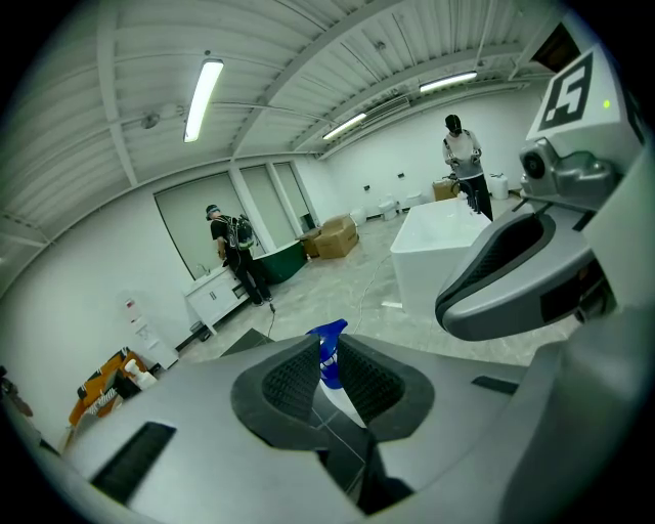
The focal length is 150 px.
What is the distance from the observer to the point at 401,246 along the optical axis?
4.104 ft

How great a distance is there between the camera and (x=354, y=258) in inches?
108.96

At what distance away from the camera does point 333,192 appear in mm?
5337

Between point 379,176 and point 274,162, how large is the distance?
3145 millimetres

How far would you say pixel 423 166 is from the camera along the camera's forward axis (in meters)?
3.51

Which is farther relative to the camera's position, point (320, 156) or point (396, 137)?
point (320, 156)

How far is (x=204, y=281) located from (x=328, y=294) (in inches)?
76.27

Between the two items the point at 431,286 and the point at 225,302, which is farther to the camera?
the point at 225,302

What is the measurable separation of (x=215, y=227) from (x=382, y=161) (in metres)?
4.66

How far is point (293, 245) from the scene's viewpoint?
10.716 feet

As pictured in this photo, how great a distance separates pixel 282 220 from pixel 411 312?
366.8cm

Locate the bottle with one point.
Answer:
(329,352)

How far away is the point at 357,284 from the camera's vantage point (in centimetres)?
199.1

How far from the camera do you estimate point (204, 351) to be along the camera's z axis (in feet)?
5.64

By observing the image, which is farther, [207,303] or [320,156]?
[320,156]

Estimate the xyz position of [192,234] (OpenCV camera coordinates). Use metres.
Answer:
(-2.597, -0.471, 2.408)

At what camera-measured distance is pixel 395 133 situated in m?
3.46

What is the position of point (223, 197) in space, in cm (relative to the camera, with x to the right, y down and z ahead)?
(-231.0, -138.6, 292.0)
